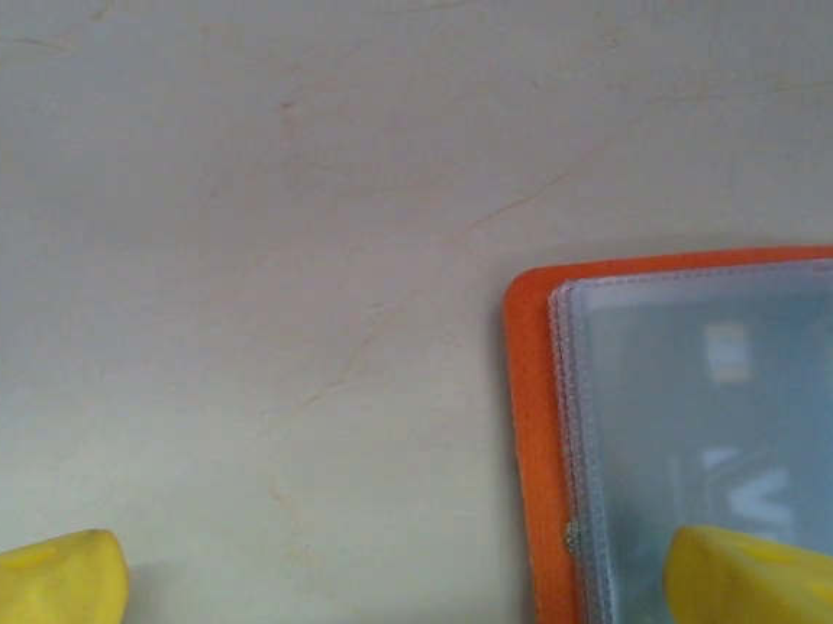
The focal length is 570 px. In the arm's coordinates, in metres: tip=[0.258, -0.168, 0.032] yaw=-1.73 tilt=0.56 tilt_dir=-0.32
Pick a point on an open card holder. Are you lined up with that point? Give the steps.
Open card holder: pixel (529, 436)
Where the gripper would land: (385, 535)
Error right in the picture ≈ 0.028 m
Error up in the picture ≈ 0.019 m
Picture right, in the arm's axes = (cos(yaw), sin(yaw)) = (cos(-1.73), sin(-1.73)) = (-0.159, -0.987)
Picture up, in the arm's axes = (-sin(yaw), cos(yaw)) = (0.987, -0.159)
Move = error right × picture right + error up × picture up = 0.028 × (-0.159, -0.987) + 0.019 × (0.987, -0.159) = (0.014, -0.031) m
New position = tip + move = (0.258, -0.168) + (0.014, -0.031) = (0.272, -0.199) m
Distance to move = √(0.014² + (-0.031)²) = 0.034 m
Lined up (within 0.02 m)? 0.034 ≥ 0.02, so no
